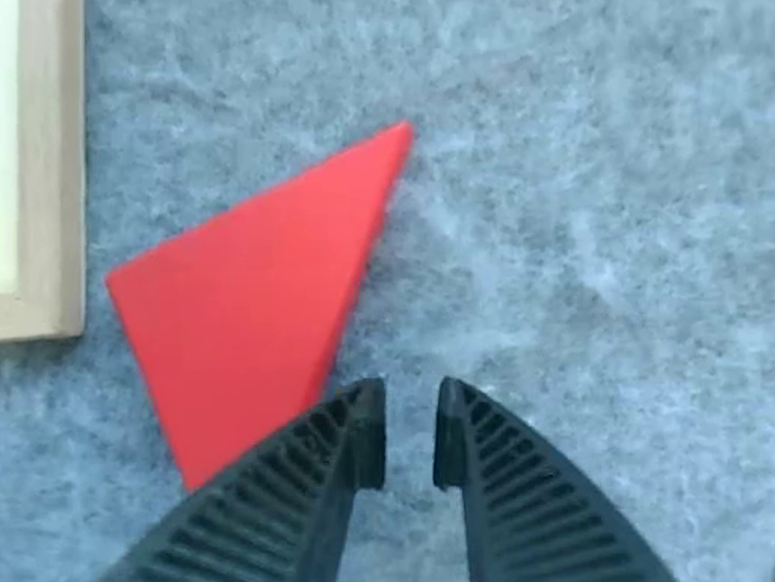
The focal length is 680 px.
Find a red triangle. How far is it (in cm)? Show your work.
Location: (234, 307)
Edges: (244, 201), (329, 367)
Span in pixels = √((329 − 244)² + (367 − 201)²) = 186 px
Real span ≈ 3.8 cm
Distance from the camera = focal length × real span / span in pixels = 680 × 3.8 / 186 = 13.9 cm
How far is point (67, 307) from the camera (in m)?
0.142
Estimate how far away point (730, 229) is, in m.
0.138
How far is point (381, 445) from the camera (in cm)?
11.4
